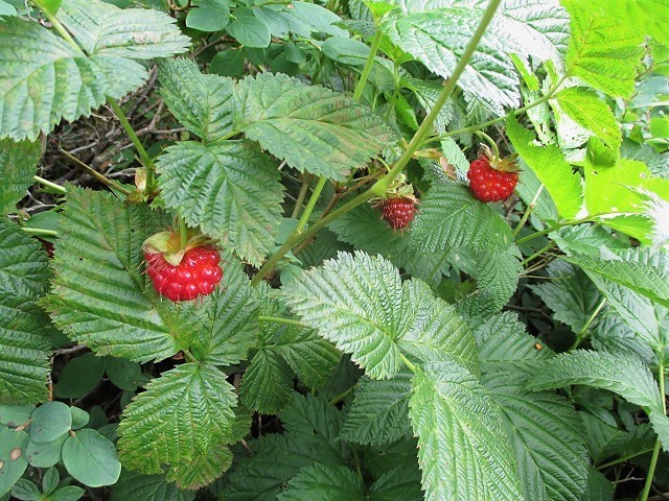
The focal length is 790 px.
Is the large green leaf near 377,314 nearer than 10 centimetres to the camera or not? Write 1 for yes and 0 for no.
0
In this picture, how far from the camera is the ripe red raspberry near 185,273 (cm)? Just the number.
20.2
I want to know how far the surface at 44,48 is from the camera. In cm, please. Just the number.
18.8
